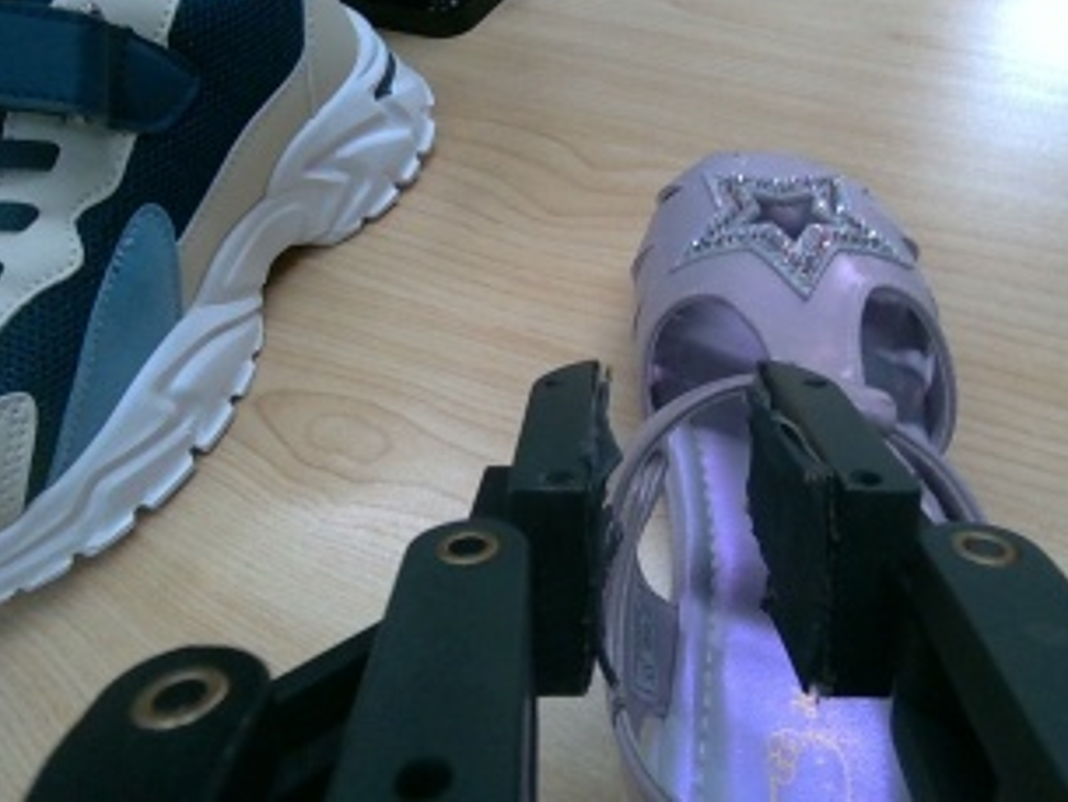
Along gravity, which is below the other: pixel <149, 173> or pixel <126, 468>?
Pixel <126, 468>.
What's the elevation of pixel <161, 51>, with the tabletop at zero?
77mm.
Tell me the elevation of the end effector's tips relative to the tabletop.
64mm.
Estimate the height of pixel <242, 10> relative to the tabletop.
74mm.
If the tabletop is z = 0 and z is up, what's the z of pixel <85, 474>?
21mm.
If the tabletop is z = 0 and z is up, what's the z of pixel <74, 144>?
70mm.
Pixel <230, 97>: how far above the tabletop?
61mm.
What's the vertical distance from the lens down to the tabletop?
159mm.
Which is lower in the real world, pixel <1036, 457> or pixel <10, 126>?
Pixel <1036, 457>.
